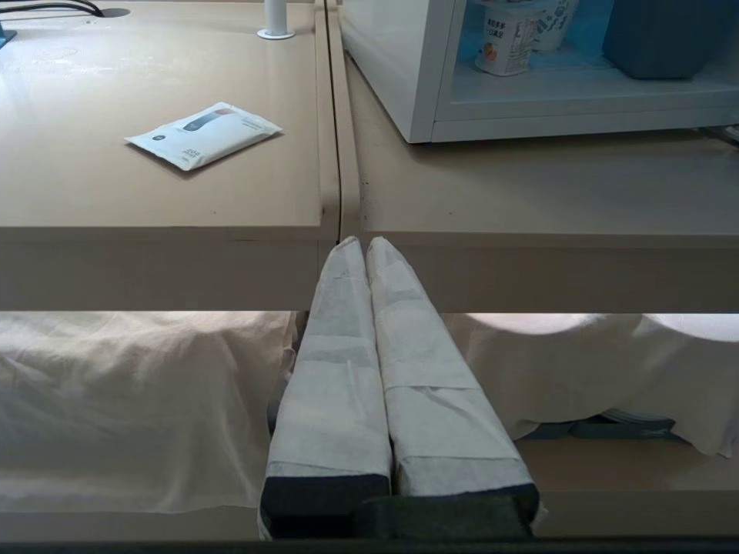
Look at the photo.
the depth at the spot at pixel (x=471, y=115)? approx. 479 millimeters
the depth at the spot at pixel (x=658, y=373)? approx. 734 millimeters
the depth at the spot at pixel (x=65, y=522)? approx. 721 millimeters
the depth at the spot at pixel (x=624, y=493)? approx. 797 millimeters
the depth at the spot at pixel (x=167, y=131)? approx. 488 millimeters
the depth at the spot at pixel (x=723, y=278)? approx. 477 millimeters
